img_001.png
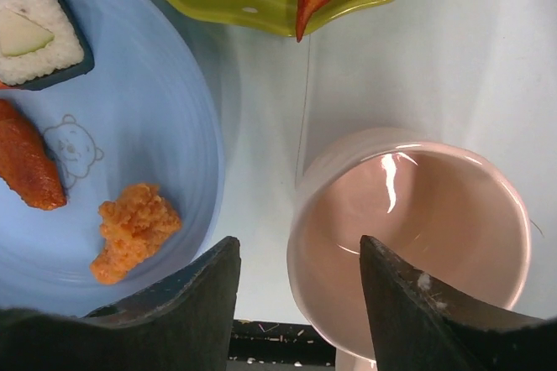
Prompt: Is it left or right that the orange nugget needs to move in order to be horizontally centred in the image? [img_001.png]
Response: Right

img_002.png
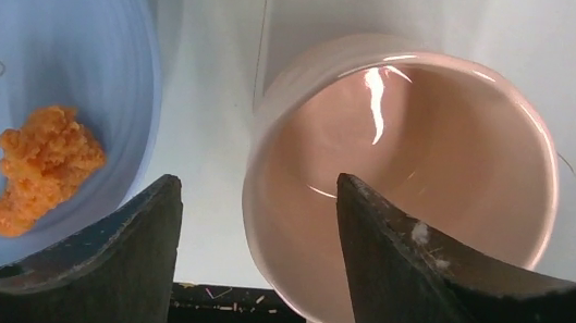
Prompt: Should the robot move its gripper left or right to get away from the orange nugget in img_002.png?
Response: Right

